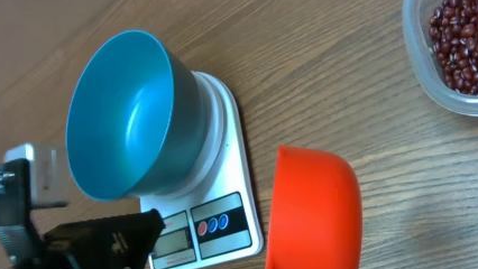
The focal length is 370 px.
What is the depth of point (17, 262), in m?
0.235
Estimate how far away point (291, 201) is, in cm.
10.6
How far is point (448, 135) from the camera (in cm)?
28.1
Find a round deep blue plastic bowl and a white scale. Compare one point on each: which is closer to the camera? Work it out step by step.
Round deep blue plastic bowl: at (136, 132), depth ≈ 41.9 cm
White scale: at (211, 235), depth ≈ 37.1 cm
Compare the depths: 37.1 < 41.9
Closer: white scale
